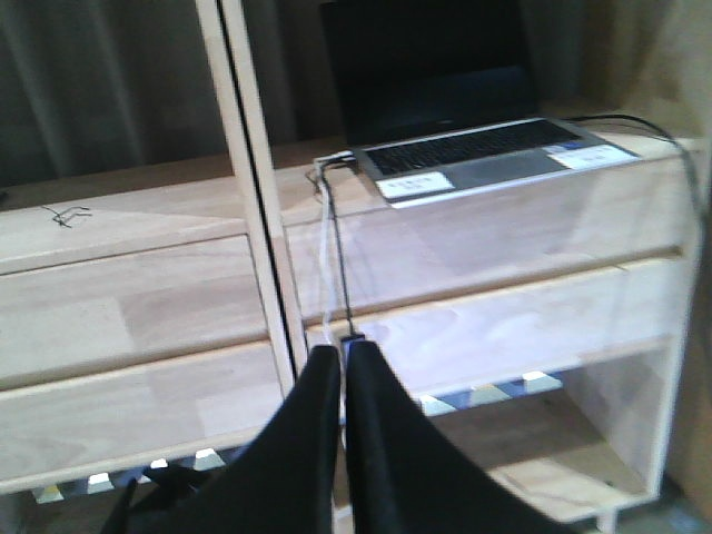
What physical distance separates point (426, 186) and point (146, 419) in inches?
18.79

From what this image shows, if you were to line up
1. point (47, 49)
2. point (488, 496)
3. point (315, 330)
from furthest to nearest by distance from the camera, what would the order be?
point (47, 49), point (315, 330), point (488, 496)

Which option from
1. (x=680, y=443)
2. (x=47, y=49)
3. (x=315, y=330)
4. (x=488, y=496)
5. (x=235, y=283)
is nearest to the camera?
(x=488, y=496)

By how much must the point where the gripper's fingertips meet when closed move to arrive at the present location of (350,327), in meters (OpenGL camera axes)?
(0.010, -0.081, -0.606)

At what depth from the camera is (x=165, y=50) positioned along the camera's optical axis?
90.9 centimetres

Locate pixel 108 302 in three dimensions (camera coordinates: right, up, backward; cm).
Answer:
(-27.9, -6.9, -65.9)

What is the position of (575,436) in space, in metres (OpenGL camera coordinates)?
(0.477, -0.396, -1.141)

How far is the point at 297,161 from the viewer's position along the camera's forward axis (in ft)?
2.72

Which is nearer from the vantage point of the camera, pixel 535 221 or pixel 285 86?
pixel 535 221

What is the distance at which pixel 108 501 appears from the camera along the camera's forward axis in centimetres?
113.4

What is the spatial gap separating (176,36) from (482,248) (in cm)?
59.8

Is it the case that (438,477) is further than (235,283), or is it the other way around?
(235,283)

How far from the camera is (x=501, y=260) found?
739 millimetres

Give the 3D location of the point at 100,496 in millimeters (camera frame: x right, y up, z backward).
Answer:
(-499, -521, -1145)

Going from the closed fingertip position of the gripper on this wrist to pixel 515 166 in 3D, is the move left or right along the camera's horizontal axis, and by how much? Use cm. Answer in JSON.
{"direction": "right", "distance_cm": 21.0}

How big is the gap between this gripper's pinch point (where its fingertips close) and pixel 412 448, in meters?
0.04

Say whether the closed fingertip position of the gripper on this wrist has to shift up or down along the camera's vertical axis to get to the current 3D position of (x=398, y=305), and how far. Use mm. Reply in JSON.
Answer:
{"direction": "down", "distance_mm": 53}

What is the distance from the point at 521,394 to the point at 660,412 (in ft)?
1.18

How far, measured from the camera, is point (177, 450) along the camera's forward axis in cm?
76.5

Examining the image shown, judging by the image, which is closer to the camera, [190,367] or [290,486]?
[290,486]

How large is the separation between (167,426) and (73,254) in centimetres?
27.1

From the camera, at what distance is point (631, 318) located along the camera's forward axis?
0.82 meters

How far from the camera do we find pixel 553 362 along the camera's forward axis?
0.82 metres

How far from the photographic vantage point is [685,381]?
3.420 ft

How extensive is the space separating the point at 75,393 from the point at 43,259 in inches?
7.35

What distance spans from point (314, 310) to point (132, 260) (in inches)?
9.04

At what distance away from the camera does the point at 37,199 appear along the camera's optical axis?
0.81 meters
